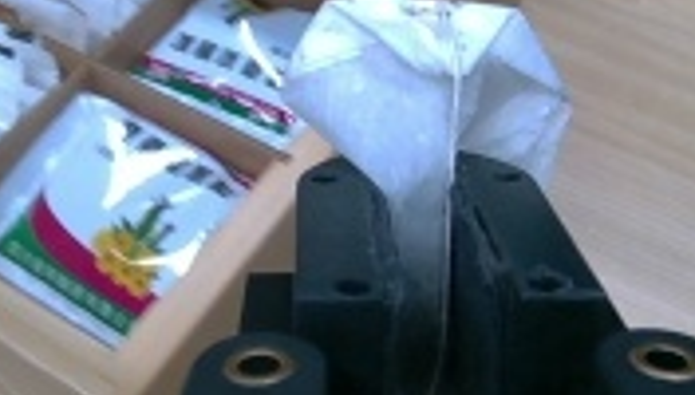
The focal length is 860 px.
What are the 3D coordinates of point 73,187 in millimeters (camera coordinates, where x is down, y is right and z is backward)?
(-3, -76, -236)

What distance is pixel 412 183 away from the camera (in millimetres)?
97

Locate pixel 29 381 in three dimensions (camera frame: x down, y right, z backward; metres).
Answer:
(0.049, -0.085, -0.231)

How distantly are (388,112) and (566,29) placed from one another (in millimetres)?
288

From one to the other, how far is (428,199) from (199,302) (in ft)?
0.393

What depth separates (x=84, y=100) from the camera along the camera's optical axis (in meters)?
0.251

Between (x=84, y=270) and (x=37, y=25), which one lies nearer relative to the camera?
(x=84, y=270)

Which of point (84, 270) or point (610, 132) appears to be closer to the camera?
point (84, 270)

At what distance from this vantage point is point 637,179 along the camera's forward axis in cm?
31.9

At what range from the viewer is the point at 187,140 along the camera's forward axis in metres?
0.246

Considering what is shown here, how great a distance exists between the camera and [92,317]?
220mm

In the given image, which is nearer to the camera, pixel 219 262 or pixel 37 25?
pixel 219 262

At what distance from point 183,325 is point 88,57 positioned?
9.6 centimetres

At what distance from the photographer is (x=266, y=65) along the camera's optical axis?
0.259m

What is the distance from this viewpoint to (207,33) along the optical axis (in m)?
0.269

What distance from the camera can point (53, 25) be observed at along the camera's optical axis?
0.904 feet

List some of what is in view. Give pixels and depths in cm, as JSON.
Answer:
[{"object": "white translucent sachet", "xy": [416, 92], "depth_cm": 9.6}]
